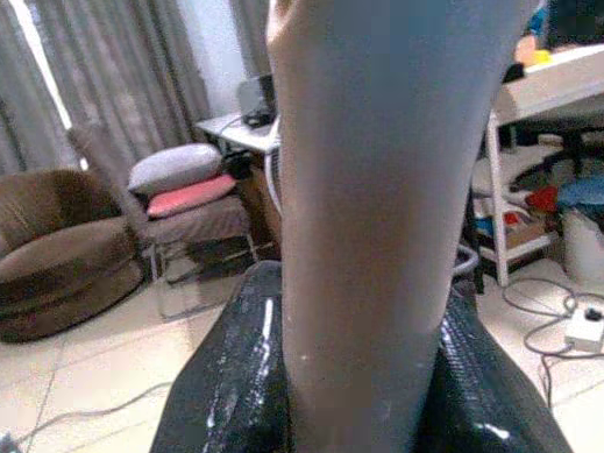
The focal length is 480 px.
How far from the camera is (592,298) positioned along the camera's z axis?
1.316 m

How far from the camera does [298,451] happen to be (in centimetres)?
6.6

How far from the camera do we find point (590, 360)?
111.2cm

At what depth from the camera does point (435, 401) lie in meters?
0.061

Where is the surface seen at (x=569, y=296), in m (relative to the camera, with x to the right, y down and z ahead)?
(0.768, 0.201, 1.348)

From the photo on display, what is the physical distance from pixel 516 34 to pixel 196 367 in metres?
0.060

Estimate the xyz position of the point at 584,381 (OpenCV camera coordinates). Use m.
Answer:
(0.643, 0.352, 1.060)

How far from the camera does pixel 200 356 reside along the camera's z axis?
2.54 inches

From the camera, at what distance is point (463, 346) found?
0.213 ft

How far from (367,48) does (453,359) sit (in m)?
0.041

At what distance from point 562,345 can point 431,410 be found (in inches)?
51.80

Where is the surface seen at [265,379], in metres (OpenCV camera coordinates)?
(-0.005, 0.020, 0.060)

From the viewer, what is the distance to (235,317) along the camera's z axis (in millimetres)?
68

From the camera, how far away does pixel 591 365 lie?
3.598ft

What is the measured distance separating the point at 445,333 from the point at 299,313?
0.92 inches

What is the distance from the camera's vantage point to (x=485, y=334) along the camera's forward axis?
7.0 cm
